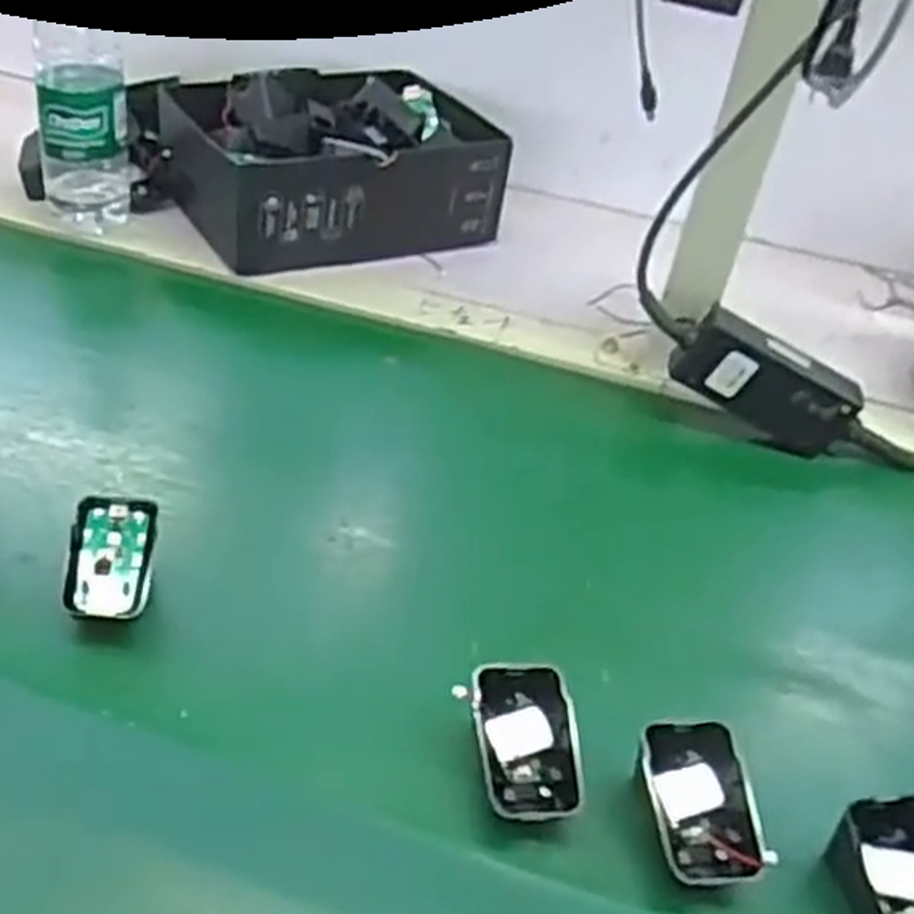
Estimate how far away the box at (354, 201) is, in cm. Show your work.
Endpoints: (164, 181), (513, 143)
True span ≈ 29.4 cm
Span in the image = √((513 - 164)² + (181 - 143)²) = 351 px
Focal length ≈ 1080 px
Distance = focal length × true span / span in the image = 1080 × 29.4 / 351 = 90.5 cm
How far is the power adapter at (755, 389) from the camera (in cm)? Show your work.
Endpoints: (688, 342), (848, 436)
True span ≈ 12.1 cm
Span in the image = √((848 - 688)² + (436 - 342)²) = 186 px
Distance = focal length × true span / span in the image = 1080 × 12.1 / 186 = 70.3 cm
